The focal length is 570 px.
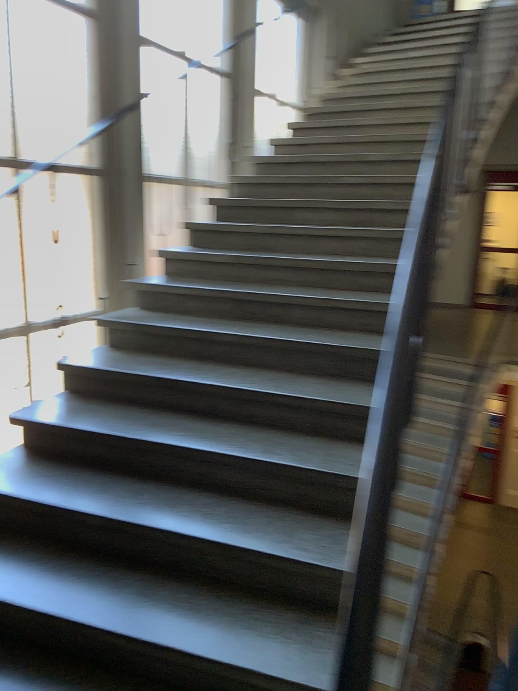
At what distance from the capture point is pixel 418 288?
2344mm

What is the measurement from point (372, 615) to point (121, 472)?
1.61 meters

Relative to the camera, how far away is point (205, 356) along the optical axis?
9.02 ft

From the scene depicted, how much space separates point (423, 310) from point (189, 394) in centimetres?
104

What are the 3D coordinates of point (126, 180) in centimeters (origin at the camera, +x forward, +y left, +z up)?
(344, 79, 94)

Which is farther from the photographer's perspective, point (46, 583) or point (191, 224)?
point (191, 224)

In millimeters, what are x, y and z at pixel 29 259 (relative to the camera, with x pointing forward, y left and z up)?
(2748, 1093, 377)

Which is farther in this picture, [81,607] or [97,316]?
[97,316]

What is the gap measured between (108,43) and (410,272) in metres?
2.37

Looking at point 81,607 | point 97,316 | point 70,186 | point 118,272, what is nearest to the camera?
point 81,607

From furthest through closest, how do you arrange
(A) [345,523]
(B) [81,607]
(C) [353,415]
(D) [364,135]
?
1. (D) [364,135]
2. (C) [353,415]
3. (A) [345,523]
4. (B) [81,607]

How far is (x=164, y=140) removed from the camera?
4.38 meters

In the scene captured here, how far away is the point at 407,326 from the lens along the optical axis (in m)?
2.15

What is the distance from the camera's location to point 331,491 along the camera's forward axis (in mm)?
2025

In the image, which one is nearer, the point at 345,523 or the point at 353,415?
the point at 345,523

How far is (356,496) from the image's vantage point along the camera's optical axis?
3.21ft

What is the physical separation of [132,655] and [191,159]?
381 cm

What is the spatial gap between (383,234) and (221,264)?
0.93 m

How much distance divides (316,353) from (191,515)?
3.15 ft

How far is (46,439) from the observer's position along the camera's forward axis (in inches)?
93.3

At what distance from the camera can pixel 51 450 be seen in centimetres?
237

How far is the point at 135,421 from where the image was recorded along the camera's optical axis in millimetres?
2461

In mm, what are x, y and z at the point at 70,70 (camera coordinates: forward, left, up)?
(3410, 1116, 1590)
